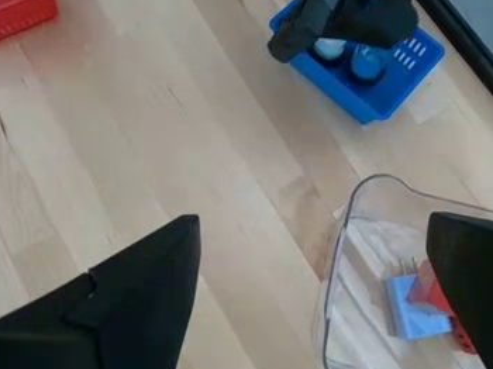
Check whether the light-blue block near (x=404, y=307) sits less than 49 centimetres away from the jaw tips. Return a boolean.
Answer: true
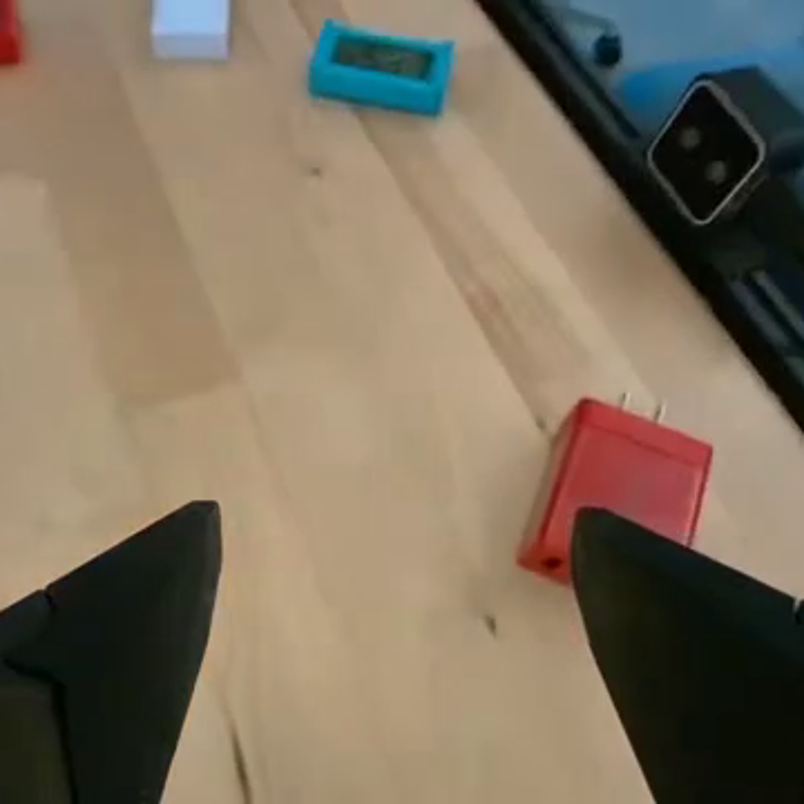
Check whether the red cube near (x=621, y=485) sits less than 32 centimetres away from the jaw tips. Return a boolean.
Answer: true
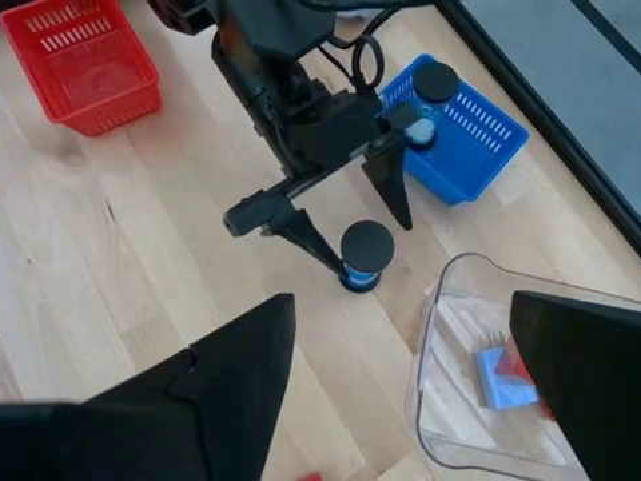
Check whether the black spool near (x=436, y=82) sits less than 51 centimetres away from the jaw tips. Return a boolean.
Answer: true
